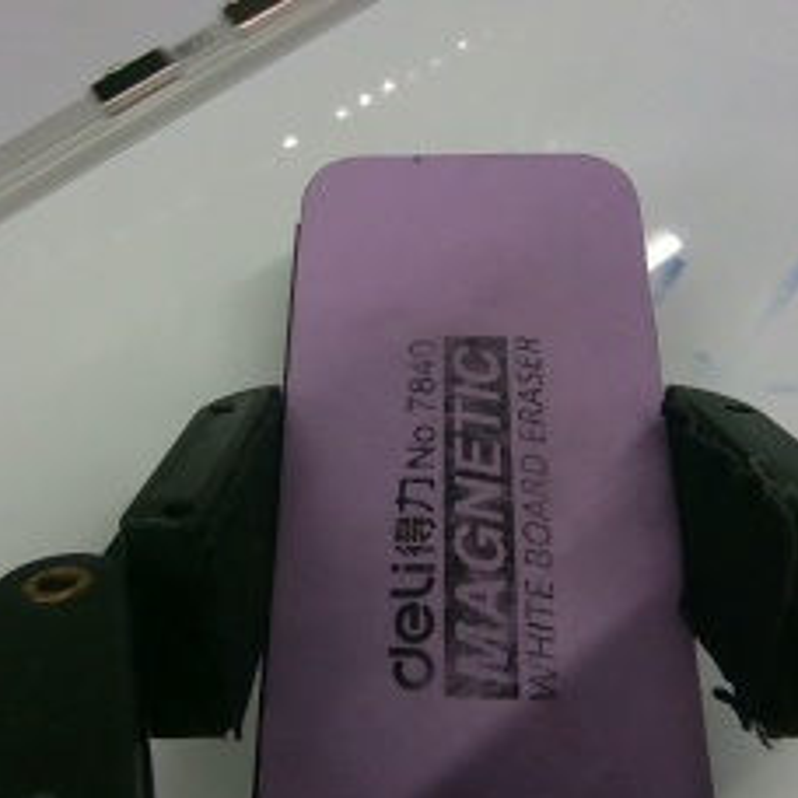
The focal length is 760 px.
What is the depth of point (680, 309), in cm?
13.6
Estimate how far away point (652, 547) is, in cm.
8.4
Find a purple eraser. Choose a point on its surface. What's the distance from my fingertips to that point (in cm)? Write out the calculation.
Where the fingertips would meet: at (463, 471), depth: about 11.4 cm
Purple eraser: at (484, 708), depth: about 7.8 cm
Forward = object depth - fingertip depth = 7.8 - 11.4 = -3.6 cm
Right of the fingertips: about -0.1 cm
Down from the fingertips: about 2.2 cm
Straight-line distance = sqrt(forward^2 + right^2 + down^2) = sqrt((-3.6)^2 + (-0.1)^2 + 2.2^2) = 4.2 cm
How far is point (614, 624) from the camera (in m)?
0.08
